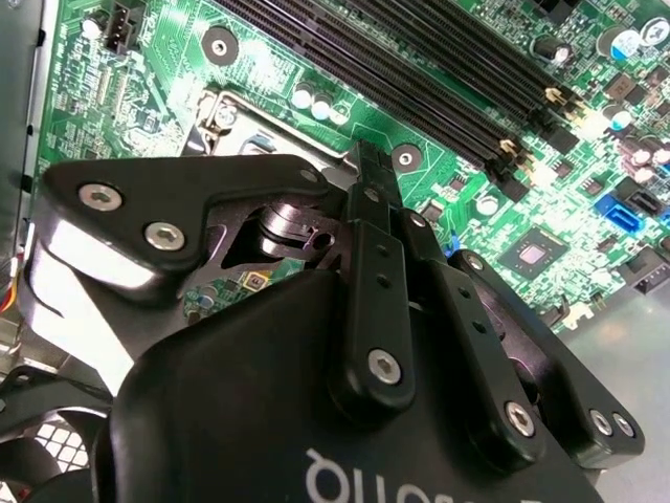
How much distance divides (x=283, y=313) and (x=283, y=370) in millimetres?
13

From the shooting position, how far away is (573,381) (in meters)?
0.10

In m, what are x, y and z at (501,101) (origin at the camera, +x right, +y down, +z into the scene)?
(0.056, -0.049, 0.137)

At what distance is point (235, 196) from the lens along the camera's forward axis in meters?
0.10

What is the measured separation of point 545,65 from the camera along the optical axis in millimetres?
132

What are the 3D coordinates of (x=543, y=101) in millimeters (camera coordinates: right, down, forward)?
(69, -49, 134)

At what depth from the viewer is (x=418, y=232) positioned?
0.426ft

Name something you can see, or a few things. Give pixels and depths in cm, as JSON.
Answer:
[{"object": "green motherboard", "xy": [137, 80], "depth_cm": 14.5}]

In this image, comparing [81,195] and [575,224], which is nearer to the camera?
[81,195]

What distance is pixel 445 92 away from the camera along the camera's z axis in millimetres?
136

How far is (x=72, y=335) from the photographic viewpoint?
0.08m

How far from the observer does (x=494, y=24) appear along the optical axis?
0.419 ft

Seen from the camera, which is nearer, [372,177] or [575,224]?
[372,177]

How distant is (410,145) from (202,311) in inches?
5.19

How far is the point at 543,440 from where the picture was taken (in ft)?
0.24

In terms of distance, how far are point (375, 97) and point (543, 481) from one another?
116 millimetres

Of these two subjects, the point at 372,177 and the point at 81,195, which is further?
the point at 372,177

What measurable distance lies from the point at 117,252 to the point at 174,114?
0.10m
